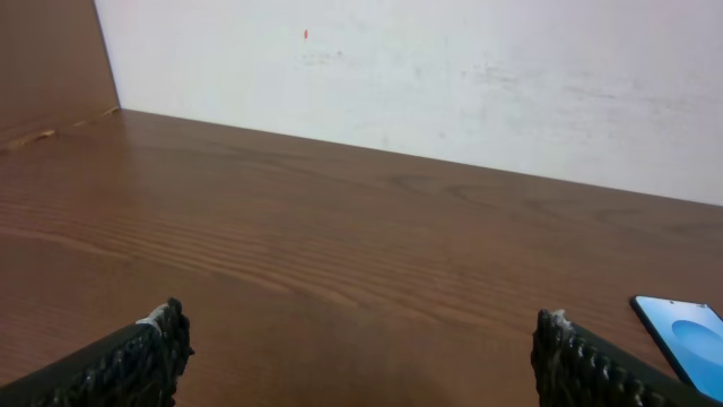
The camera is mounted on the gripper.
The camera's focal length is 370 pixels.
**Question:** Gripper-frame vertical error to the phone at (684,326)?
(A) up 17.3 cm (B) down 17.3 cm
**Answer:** (B) down 17.3 cm

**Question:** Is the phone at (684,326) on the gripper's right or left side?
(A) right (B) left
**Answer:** (A) right

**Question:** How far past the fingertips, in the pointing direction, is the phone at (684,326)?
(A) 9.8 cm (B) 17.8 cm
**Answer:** (B) 17.8 cm

